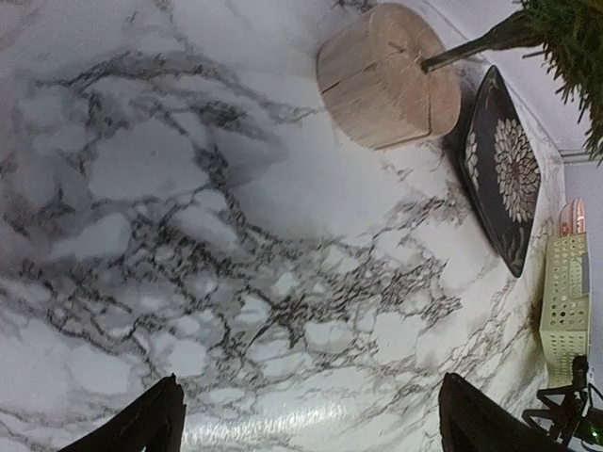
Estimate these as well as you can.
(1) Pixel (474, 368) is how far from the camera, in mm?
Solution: approx. 309 mm
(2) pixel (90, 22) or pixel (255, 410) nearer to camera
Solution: pixel (90, 22)
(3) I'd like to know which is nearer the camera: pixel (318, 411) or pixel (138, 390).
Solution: pixel (138, 390)
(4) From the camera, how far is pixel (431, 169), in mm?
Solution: approx. 254 mm
